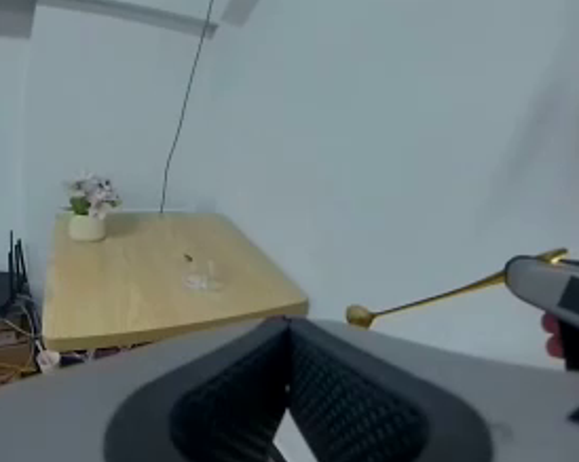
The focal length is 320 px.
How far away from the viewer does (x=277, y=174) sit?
97.9cm

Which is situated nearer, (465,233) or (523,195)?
(523,195)

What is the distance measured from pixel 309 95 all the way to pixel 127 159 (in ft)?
2.496

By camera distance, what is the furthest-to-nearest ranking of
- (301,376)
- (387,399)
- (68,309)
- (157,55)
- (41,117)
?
(157,55)
(41,117)
(68,309)
(301,376)
(387,399)

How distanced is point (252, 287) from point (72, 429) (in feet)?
2.711

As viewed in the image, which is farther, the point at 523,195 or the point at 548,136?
the point at 523,195

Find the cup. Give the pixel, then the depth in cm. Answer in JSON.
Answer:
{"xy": [201, 273], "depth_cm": 87.2}

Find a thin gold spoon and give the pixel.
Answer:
(442,298)

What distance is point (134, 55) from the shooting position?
0.971 metres

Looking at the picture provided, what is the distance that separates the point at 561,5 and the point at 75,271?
1.123 metres

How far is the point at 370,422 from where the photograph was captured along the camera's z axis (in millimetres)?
78

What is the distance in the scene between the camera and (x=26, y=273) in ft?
3.561

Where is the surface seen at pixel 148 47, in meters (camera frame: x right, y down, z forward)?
(-0.527, -0.661, 0.984)

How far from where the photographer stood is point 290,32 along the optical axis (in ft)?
2.797

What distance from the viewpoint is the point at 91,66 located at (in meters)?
0.908

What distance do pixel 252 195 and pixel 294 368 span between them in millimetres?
1027

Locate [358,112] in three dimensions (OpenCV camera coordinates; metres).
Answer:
(0.163, -0.272, 0.697)

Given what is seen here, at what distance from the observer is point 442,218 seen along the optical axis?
0.567 meters

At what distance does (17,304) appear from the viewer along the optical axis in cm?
99.7
